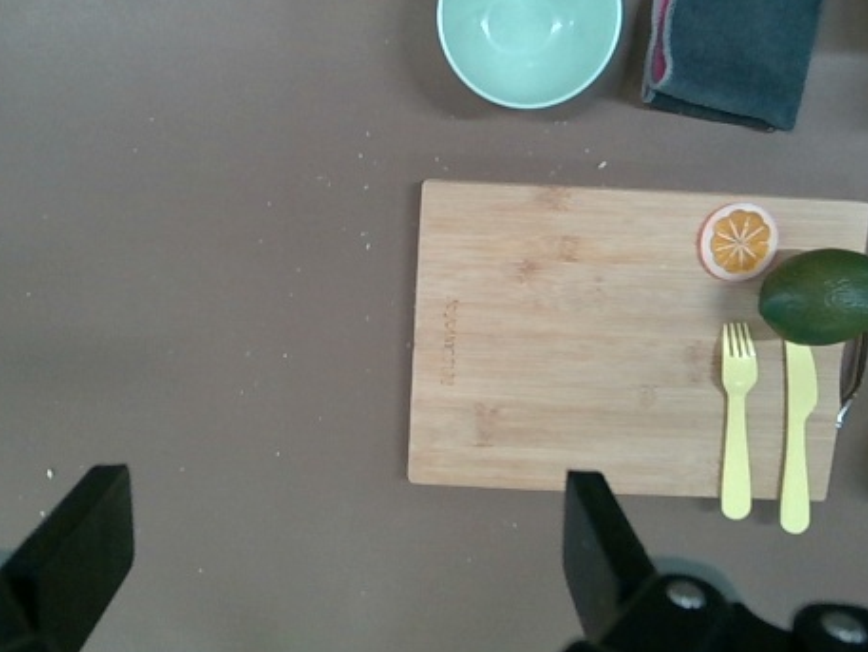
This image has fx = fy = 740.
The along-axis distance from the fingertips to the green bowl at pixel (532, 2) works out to 36 cm.
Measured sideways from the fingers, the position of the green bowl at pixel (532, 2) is 10 cm to the right.
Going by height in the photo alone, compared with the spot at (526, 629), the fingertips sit higher.
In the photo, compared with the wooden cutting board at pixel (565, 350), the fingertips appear lower.
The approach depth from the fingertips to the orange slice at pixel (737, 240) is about 37 cm.
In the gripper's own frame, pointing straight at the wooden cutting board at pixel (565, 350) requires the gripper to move down.
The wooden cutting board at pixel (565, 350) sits 55 cm from the camera.
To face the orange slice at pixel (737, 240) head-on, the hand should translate 26 cm to the right and 0 cm up.
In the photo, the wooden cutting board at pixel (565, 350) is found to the right of the gripper.
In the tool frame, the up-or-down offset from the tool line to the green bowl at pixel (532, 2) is 17 cm up.
